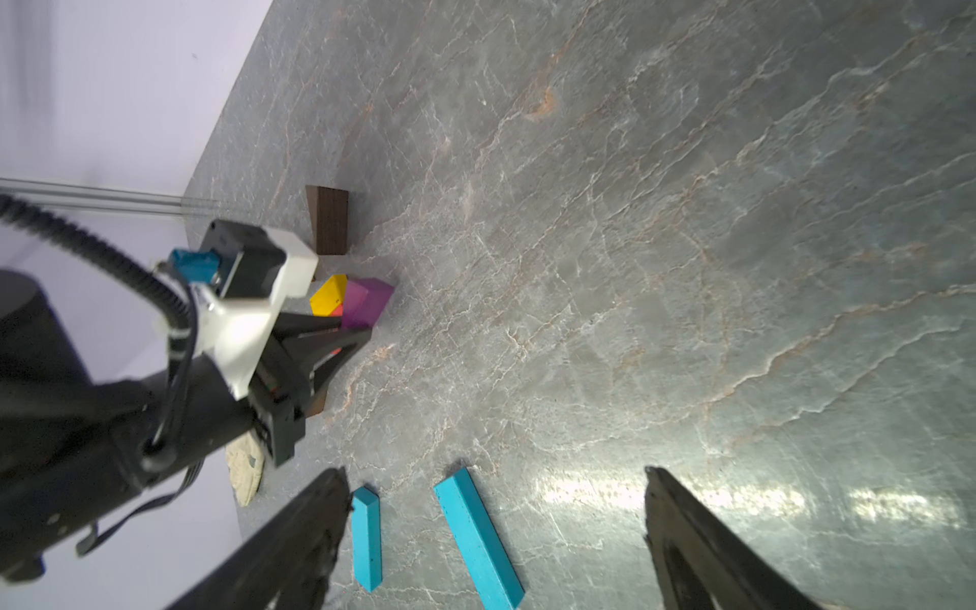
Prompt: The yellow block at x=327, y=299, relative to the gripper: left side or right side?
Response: That's left.

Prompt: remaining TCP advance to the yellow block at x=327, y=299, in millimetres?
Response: Roughly 244 mm.

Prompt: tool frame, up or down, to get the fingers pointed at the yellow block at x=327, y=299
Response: The gripper should go down.

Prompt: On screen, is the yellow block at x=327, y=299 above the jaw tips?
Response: Yes.

